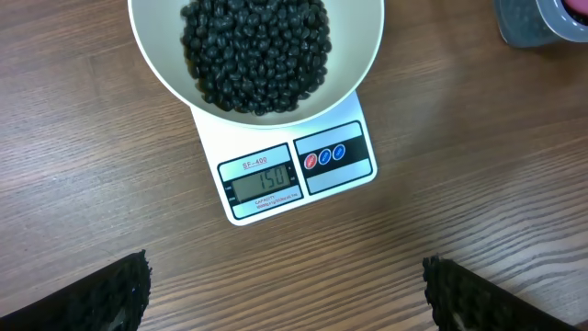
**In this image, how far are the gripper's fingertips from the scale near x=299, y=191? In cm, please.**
19.0

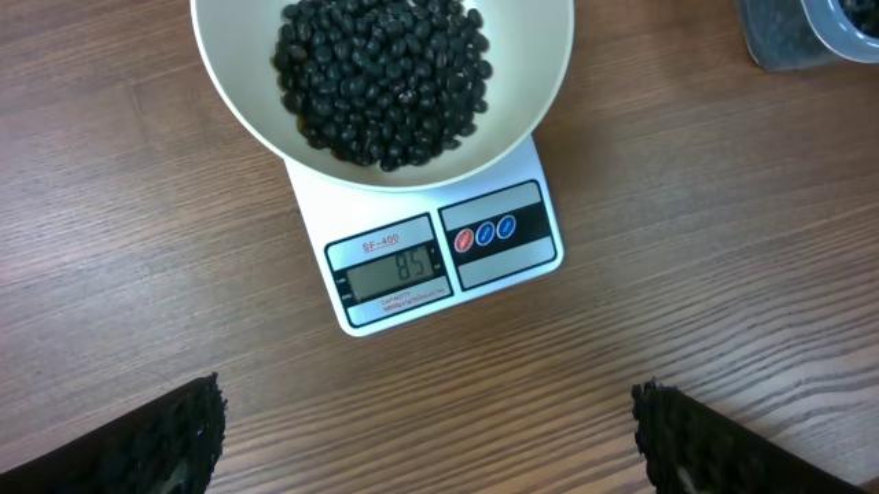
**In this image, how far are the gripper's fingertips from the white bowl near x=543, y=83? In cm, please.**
17.2

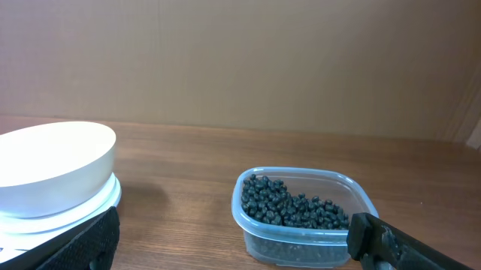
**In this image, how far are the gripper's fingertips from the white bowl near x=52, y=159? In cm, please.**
39.6

